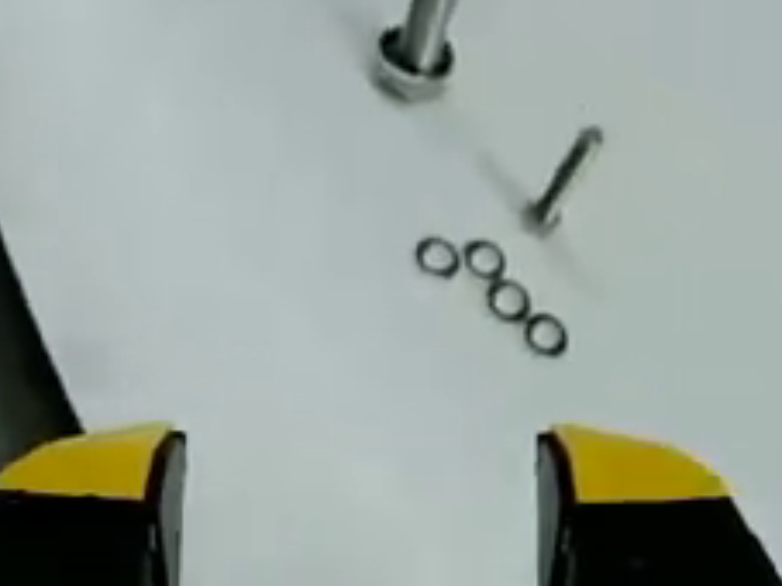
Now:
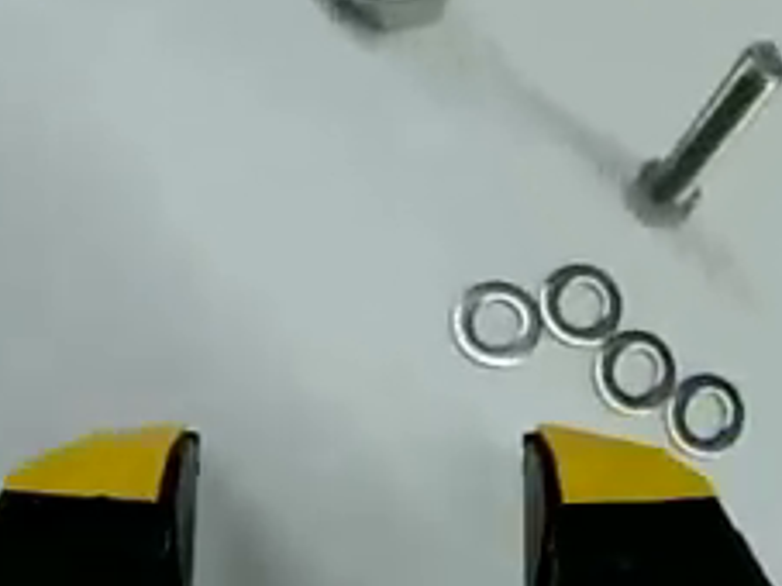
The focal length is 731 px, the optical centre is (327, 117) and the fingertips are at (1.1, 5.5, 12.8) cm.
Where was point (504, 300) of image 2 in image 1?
[441, 248]
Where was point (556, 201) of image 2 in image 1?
[478, 209]
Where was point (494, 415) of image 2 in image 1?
[426, 306]
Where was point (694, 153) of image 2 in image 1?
[554, 189]
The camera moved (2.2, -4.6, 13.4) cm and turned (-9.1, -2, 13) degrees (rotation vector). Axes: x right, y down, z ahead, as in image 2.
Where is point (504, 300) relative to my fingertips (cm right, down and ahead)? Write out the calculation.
In image 1: (441, 248)
Lens distortion: small
With the camera's turn undone = (441, 248) rotated by (9.1, 2, -13) degrees = (479, 100)
Parallax in y = 100 - 300 = -200 px
Pixels from centre = 100 - 117 = -17 px
Depth = (focal length · move down - pixels from centre · move ahead) / parallax = (731 · (-4.6) - (-17) · 13.4) / (-200) = (-3362.6 - (-227.8)) / (-200) = -3134.8 / (-200) = 15.7 cm
Right of the camera ≈ 4.0 cm
Down from the camera ≈ 4.1 cm
Offset = (right, down, depth) - fingertips = (4.0, 4.1, 15.7) - (1.1, 5.5, 12.8) = (2.9, -1.4, 2.9) cm
Between the fingers? no
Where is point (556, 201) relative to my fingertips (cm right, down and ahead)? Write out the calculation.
In image 1: (478, 209)
Lens distortion: small
With the camera's turn undone = (478, 209) rotated by (9.1, 2, -13) degrees = (508, 54)
Parallax in y = 54 - 201 = -147 px
Pixels from centre = 54 - 117 = -63 px
Depth = (focal length · move down - pixels from centre · move ahead) / parallax = (731 · (-4.6) - (-63) · 13.4) / (-147) = (-3362.6 - (-844.2)) / (-147) = -2518.4 / (-147) = 17.1 cm
Right of the camera ≈ 5.6 cm
Down from the camera ≈ 2.1 cm
Offset = (right, down, depth) - fingertips = (5.6, 2.1, 17.1) - (1.1, 5.5, 12.8) = (4.5, -3.4, 4.3) cm
Between the fingers? no
